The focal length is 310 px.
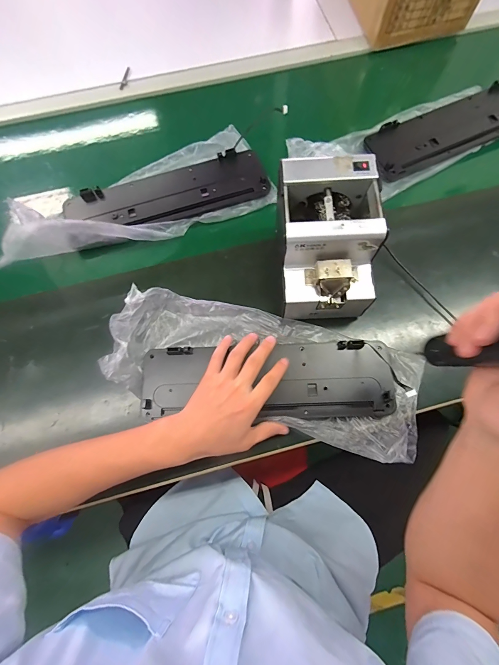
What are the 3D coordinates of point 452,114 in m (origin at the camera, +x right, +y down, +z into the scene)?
(0.390, -0.419, 0.583)

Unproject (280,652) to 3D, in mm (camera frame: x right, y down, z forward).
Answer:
(26, 264, 249)

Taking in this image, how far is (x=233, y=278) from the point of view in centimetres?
52.7

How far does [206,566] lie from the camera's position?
13.91 inches

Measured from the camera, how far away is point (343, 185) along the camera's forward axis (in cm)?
40.9

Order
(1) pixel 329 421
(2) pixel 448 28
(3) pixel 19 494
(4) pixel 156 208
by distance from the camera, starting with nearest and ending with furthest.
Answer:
(3) pixel 19 494
(1) pixel 329 421
(4) pixel 156 208
(2) pixel 448 28

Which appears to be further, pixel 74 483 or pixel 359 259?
pixel 359 259

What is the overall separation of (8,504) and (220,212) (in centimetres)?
49.6

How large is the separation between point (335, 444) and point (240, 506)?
0.221 metres

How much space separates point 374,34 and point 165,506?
1003mm

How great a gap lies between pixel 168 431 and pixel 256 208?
40.3 cm

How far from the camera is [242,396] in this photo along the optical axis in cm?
39.5

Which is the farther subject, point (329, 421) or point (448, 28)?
point (448, 28)

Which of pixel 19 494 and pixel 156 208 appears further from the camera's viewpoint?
pixel 156 208

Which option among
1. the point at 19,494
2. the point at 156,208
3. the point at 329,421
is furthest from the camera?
the point at 156,208

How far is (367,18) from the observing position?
0.631m

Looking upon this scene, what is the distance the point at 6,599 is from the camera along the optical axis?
0.272 m

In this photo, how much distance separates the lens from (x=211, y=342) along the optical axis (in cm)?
48.4

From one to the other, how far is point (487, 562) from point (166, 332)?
0.475 m

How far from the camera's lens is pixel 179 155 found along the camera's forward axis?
579 millimetres

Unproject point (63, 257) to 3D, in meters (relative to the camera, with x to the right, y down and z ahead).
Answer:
(-0.330, -0.134, 0.553)

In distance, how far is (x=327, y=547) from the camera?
19.86 inches

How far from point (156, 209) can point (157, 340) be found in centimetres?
24.0
